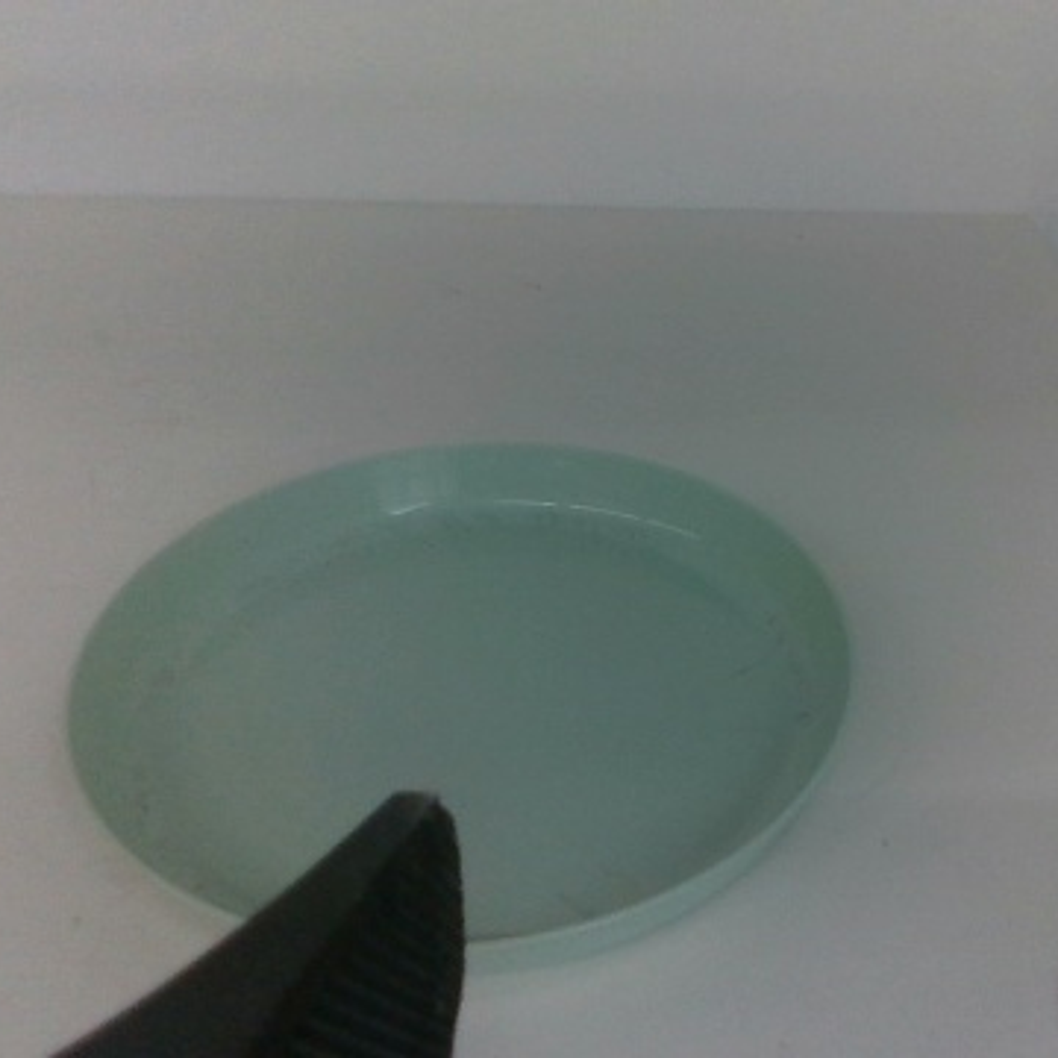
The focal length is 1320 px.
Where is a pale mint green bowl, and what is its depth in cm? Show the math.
Position in the image: (506, 627)
Opposite edges: (107, 612), (815, 772)
Apparent size = √((815 − 107)² + (772 − 612)²) = 726 px
True size ≈ 18.3 cm
Distance = focal length × true size / apparent size = 1320 × 18.3 / 726 = 33.3 cm
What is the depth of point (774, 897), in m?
0.286
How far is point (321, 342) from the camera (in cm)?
50.1
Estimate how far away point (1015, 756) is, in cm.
32.4
